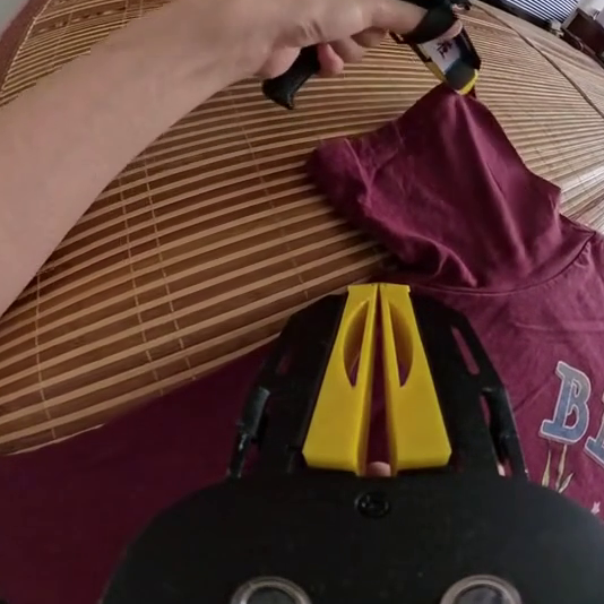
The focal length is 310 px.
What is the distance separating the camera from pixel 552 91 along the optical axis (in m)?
0.46

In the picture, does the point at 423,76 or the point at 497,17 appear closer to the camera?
the point at 423,76

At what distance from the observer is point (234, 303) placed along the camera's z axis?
0.21 m

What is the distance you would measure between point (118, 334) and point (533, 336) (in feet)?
1.06

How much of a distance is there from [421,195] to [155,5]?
486mm

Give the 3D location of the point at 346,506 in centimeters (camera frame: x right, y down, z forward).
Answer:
(0.6, 3.6, 5.0)

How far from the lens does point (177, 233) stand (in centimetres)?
22.4

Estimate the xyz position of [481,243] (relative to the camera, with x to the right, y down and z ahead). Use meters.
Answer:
(0.167, -0.052, 0.261)

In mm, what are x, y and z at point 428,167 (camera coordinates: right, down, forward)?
(123, -133, 278)

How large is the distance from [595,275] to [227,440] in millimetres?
418

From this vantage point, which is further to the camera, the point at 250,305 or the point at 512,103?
the point at 512,103

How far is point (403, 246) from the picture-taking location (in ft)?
0.73

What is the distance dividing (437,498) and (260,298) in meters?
0.18

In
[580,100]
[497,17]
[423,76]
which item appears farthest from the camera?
[497,17]

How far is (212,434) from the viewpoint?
181mm

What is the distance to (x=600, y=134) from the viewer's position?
1.441ft

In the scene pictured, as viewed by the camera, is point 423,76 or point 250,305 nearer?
point 250,305

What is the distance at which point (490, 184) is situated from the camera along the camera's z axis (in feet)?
0.87

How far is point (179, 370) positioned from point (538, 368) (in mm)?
278

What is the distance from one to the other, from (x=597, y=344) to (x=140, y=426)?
1.344 feet

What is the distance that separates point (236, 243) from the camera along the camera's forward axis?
0.23m

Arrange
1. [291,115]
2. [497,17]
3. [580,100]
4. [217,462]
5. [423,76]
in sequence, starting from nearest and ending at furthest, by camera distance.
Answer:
[217,462], [291,115], [423,76], [580,100], [497,17]

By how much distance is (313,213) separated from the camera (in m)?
0.24
